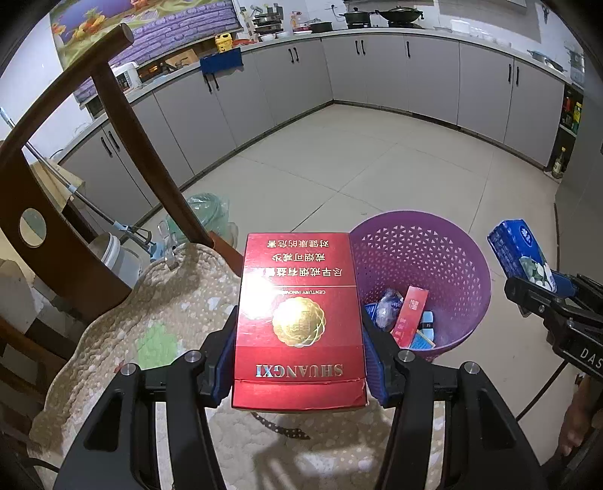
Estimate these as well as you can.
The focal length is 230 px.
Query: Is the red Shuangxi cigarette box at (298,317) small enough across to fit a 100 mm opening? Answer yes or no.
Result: yes
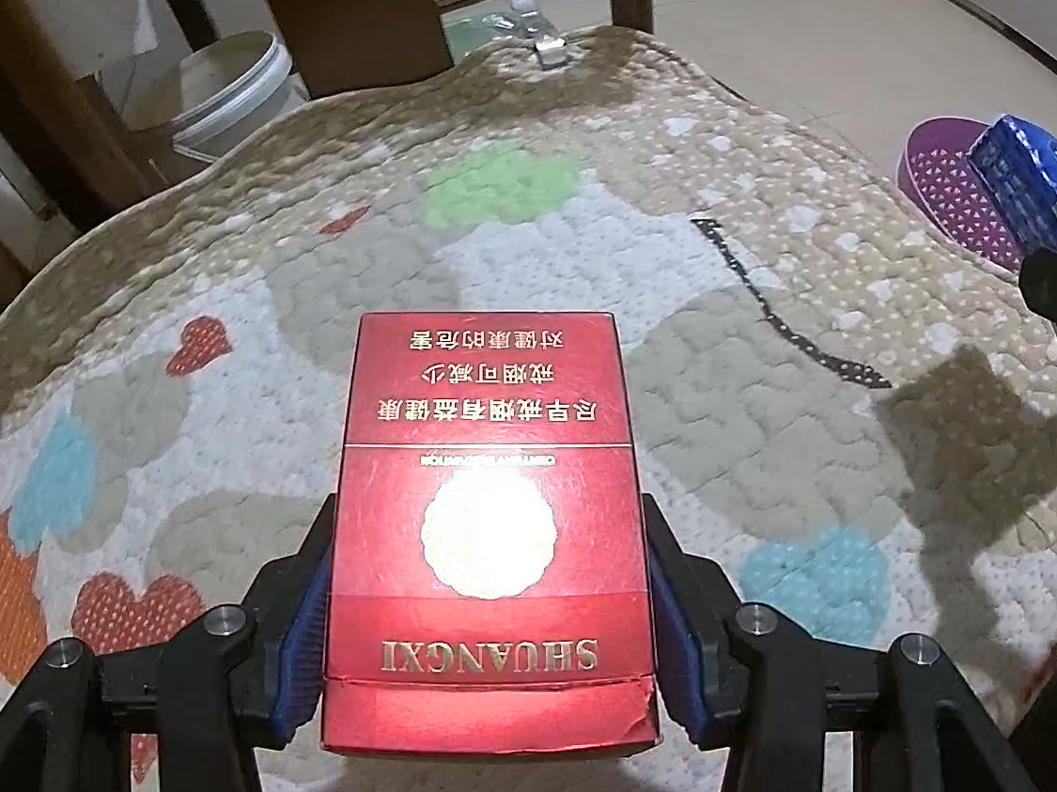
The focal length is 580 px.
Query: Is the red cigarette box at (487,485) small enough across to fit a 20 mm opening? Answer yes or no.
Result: no
